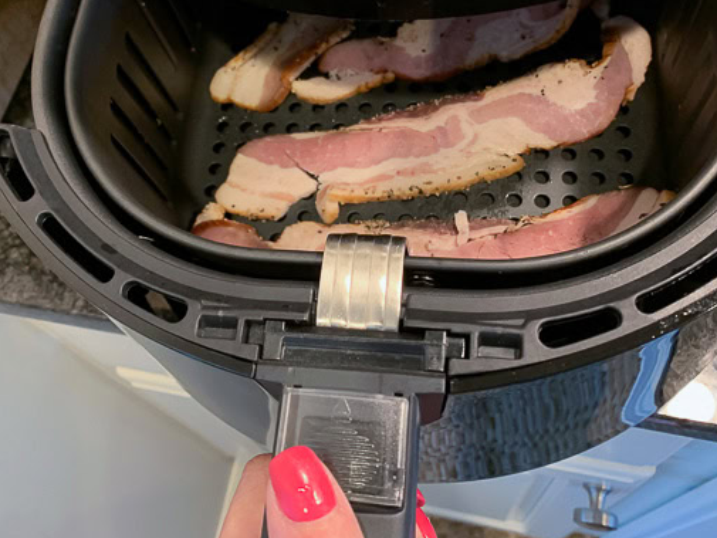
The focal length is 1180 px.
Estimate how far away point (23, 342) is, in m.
0.46
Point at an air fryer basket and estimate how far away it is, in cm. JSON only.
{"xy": [200, 136], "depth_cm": 39.8}
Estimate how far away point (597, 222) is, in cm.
35.4
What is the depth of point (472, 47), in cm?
39.8
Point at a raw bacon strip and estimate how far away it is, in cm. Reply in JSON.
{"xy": [466, 230], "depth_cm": 36.3}
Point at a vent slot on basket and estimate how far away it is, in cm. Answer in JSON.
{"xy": [693, 278], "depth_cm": 28.1}
